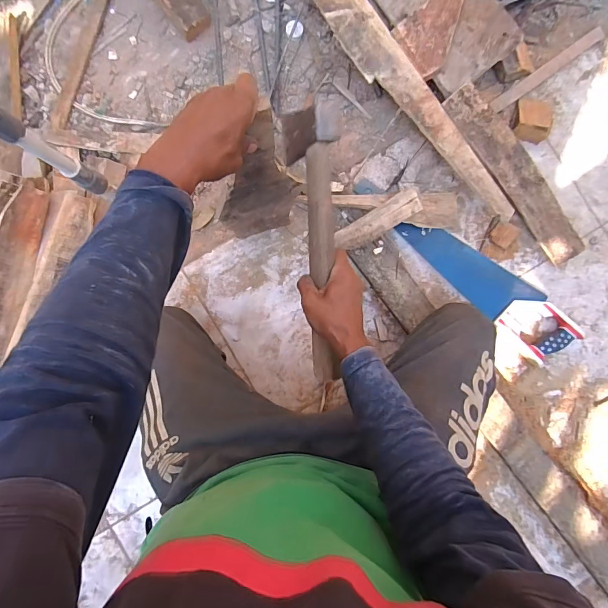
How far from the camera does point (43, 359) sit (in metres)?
0.26

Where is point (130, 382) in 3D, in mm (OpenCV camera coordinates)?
(-142, 65, 305)

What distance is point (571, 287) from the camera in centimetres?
78.7

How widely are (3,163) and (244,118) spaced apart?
804 millimetres

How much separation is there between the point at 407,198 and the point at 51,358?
0.64 metres

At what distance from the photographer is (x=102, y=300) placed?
290 millimetres

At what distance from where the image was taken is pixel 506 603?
0.869ft

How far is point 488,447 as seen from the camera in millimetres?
779

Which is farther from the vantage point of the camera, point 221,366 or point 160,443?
point 221,366

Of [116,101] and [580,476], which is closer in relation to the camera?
[580,476]

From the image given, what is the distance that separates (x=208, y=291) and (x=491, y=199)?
0.58 metres

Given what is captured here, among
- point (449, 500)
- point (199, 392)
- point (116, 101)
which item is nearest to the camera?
point (449, 500)

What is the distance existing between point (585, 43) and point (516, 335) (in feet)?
2.15

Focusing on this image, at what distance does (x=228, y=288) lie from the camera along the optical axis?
79.3 centimetres

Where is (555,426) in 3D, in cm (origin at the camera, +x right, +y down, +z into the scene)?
(53.1, 25.8, 79.1)

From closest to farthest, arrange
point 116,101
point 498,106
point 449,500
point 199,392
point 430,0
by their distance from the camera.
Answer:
point 449,500, point 199,392, point 430,0, point 498,106, point 116,101

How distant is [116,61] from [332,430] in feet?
3.19

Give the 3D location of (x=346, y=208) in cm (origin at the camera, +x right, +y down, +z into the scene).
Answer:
(8.3, -18.9, 74.9)

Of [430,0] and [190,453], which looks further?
[430,0]

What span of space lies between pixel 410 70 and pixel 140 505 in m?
1.05

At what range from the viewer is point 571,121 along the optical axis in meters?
0.82

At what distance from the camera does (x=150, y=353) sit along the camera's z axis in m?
0.33

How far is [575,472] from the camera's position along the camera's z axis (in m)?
0.78
